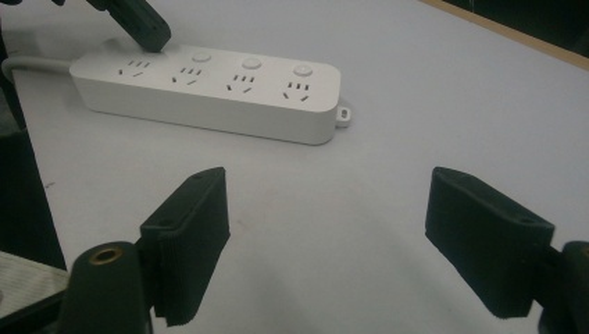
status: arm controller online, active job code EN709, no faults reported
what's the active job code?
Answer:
EN709
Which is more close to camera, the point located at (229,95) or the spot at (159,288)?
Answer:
the spot at (159,288)
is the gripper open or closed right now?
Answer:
it's open
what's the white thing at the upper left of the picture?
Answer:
a power strip
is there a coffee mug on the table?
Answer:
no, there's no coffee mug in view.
